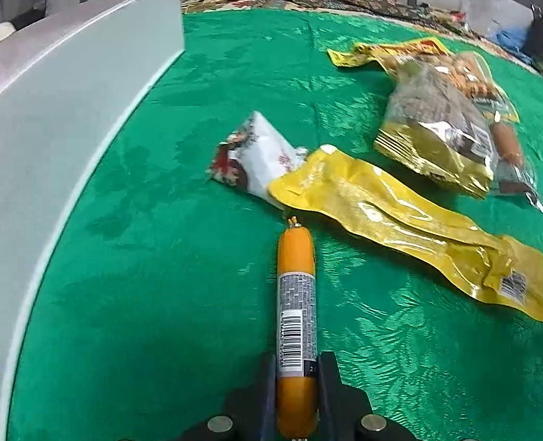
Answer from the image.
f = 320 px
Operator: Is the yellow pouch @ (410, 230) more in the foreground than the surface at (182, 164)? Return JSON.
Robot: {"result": true}
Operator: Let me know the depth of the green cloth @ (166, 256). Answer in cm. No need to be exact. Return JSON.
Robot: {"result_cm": 16}
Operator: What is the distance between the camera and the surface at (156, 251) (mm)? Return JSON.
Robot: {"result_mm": 166}
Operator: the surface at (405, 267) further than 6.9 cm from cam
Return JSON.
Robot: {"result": true}
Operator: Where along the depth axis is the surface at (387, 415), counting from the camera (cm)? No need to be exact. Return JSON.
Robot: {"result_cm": 11}
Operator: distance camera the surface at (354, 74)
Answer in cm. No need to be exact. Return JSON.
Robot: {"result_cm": 31}
